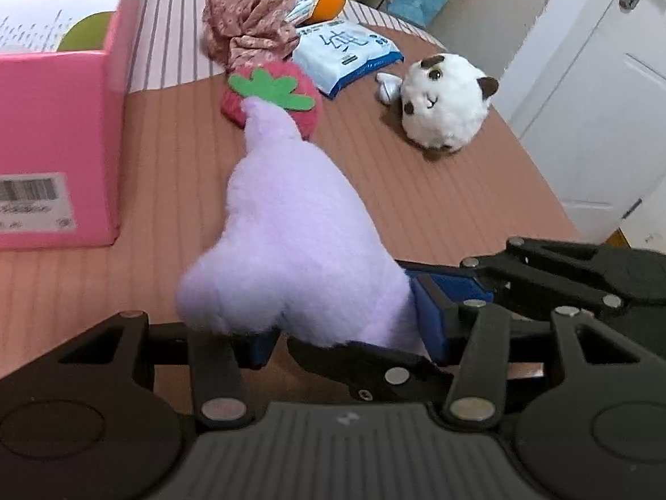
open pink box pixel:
0,121
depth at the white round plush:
29 cm
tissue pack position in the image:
347,53
